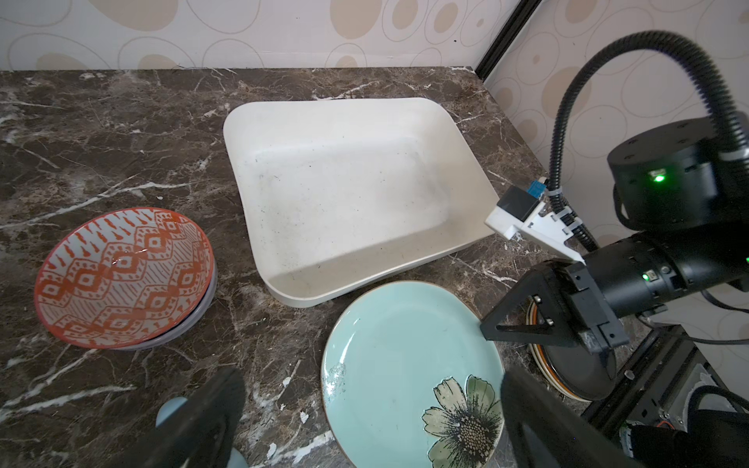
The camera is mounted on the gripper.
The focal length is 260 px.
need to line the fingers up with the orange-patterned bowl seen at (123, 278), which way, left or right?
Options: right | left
left
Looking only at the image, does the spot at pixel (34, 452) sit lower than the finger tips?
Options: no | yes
yes
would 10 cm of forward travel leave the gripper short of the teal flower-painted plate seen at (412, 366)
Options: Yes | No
Yes
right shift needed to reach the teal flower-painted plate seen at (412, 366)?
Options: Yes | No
Yes
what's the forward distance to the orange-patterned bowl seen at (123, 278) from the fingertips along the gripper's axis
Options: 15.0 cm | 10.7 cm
15.0 cm
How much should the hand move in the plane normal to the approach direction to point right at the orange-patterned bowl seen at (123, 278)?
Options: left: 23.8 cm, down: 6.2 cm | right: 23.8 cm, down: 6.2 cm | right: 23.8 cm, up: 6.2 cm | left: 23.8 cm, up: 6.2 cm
left: 23.8 cm, down: 6.2 cm
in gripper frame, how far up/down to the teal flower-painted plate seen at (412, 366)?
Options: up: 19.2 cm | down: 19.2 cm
down: 19.2 cm
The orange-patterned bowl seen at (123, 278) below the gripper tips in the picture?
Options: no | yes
no
